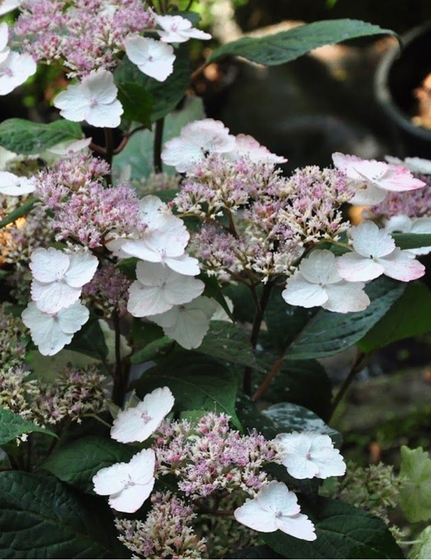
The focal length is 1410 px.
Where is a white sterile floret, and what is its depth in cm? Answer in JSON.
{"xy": [374, 178], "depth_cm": 55.7}
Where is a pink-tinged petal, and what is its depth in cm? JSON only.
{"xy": [54, 295], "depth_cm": 52.5}
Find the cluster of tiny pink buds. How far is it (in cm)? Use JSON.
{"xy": [203, 450], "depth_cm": 50.5}
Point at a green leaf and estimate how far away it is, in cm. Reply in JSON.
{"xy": [296, 41], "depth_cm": 63.7}
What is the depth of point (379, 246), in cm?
53.7
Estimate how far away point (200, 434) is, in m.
0.521
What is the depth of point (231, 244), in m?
0.550
